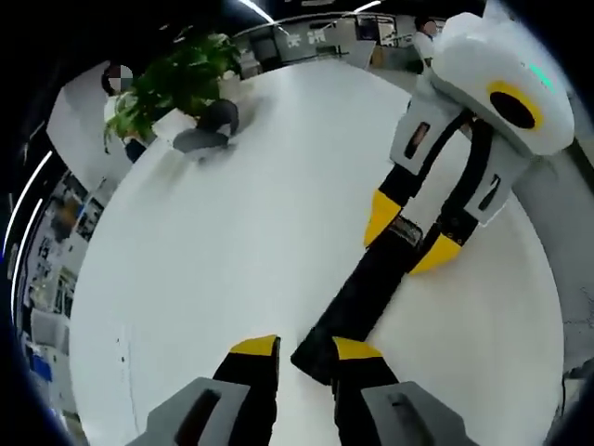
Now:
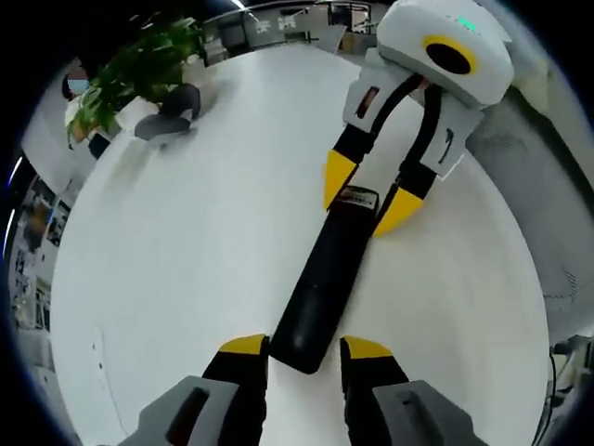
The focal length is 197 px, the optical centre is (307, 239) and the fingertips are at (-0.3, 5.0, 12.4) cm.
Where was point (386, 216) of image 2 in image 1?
[425, 259]
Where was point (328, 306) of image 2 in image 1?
[353, 328]
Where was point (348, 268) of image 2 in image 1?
[381, 300]
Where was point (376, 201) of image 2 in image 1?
[418, 238]
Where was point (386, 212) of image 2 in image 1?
[425, 255]
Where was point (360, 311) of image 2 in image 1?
[386, 337]
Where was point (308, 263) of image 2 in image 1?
[341, 292]
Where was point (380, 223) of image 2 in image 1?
[418, 265]
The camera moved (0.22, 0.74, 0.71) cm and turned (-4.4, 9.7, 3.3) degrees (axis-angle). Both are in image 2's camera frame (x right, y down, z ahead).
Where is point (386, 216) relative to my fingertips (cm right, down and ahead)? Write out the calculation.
Match in image 1: (425, 259)
Lens distortion: too large to triangulate
Depth ≈ 13.9 cm
Right of the camera ≈ 5.9 cm
Down from the camera ≈ -1.7 cm
Offset = (right, down, depth) − fingertips = (5.9, -1.7, 13.9) − (-0.3, 5.0, 12.4) = (6.2, -6.7, 1.5) cm
Between the fingers? no
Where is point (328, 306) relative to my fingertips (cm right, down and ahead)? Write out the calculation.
Match in image 1: (353, 328)
Lens distortion: small
Corrected for the turn = (353, 328) rotated by (4.4, -9.7, -3.3) degrees = (322, 307)
Parallax in x = 322 − 328 = -6 px, too small to triangulate
Depth ≈ 12.4 cm
Right of the camera ≈ 1.3 cm
Down from the camera ≈ 4.4 cm
Offset = (right, down, depth) − fingertips = (1.3, 4.4, 12.4) − (-0.3, 5.0, 12.4) = (1.6, -0.6, 0.0) cm
Between the fingers? yes
